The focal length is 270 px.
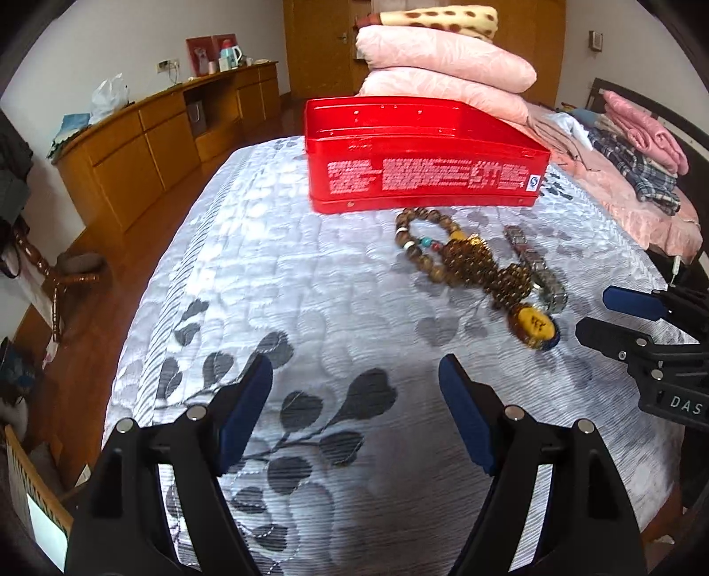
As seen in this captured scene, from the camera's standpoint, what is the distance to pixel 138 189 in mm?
1020

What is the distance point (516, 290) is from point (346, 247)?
4.89 inches

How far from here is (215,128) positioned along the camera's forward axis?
1.470 metres

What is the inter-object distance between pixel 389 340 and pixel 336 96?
13.234ft

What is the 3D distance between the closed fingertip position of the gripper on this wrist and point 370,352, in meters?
0.015

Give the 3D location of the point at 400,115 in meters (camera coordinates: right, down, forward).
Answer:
(0.067, -0.270, 0.353)

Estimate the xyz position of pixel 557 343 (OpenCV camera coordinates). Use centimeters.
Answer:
(12.5, 3.2, 13.4)

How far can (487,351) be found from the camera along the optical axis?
140 mm

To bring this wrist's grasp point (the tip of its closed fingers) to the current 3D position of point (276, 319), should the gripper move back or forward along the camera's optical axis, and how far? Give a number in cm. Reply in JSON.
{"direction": "forward", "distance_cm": 2.6}

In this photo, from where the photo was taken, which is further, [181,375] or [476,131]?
[476,131]

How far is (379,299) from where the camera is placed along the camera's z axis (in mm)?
165

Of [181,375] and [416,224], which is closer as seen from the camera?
[181,375]

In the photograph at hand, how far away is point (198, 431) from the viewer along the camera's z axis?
6.1 centimetres

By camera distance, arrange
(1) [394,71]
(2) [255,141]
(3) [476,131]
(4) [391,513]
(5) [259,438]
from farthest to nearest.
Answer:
(2) [255,141], (1) [394,71], (3) [476,131], (5) [259,438], (4) [391,513]

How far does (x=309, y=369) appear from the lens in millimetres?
136

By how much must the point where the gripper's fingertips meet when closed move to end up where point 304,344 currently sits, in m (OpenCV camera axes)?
(-0.028, -0.006, 0.016)

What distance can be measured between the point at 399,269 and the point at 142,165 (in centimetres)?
156.2

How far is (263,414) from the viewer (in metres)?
0.119

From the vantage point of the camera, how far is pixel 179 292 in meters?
0.172

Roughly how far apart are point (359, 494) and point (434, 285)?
0.131 metres

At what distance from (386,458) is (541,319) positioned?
4.86 inches

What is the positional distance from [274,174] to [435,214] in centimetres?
19.0

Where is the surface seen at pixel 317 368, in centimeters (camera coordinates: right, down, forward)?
(-2.0, 4.0, 13.7)

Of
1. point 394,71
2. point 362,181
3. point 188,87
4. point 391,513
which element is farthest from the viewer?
point 188,87

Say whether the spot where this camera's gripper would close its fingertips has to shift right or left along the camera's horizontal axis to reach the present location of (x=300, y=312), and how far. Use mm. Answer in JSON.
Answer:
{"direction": "left", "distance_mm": 33}

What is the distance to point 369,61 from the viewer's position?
72.3 centimetres

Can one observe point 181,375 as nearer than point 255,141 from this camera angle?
Yes
